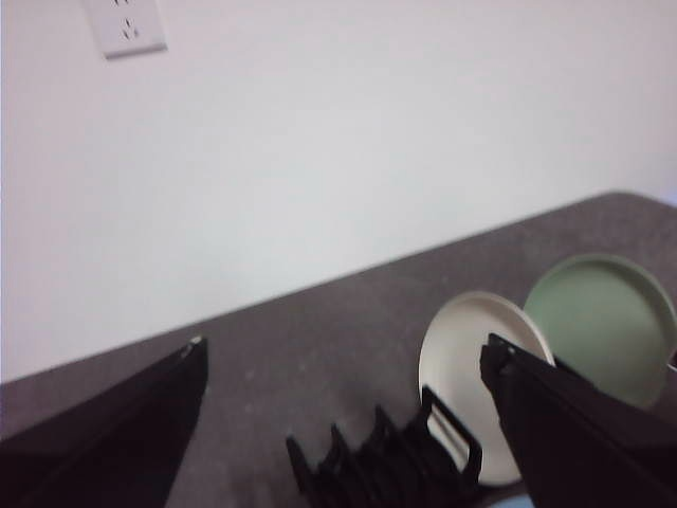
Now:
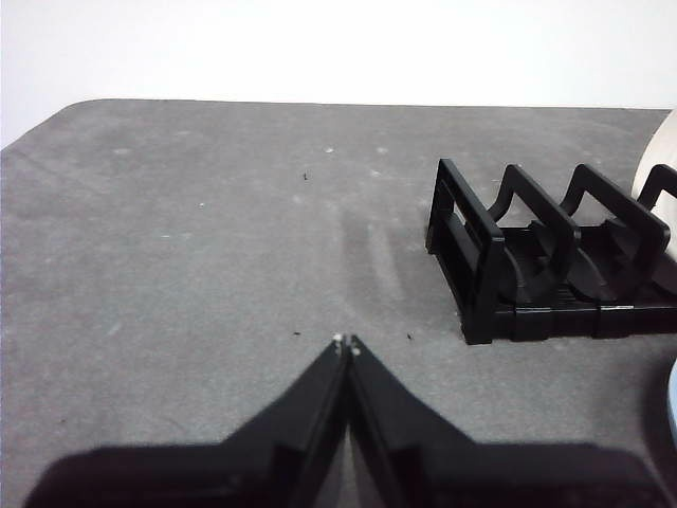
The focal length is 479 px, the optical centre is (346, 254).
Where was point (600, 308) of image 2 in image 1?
out of view
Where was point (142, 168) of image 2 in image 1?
hidden
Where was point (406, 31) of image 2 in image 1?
[243, 254]
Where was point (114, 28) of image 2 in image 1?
out of view
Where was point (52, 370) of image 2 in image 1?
out of view
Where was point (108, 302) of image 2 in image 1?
out of view
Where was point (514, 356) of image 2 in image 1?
out of view
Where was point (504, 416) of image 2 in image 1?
out of view
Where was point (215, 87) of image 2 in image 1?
[95, 342]
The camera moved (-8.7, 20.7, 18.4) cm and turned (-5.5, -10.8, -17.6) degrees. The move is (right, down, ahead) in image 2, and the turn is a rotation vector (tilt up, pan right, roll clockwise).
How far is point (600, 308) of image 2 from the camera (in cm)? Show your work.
In image 1: out of view, so can't triangulate
Depth by eye ≈ 30.7 cm
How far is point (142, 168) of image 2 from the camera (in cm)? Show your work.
In image 1: hidden, so can't triangulate
Depth by eye ≈ 50.9 cm
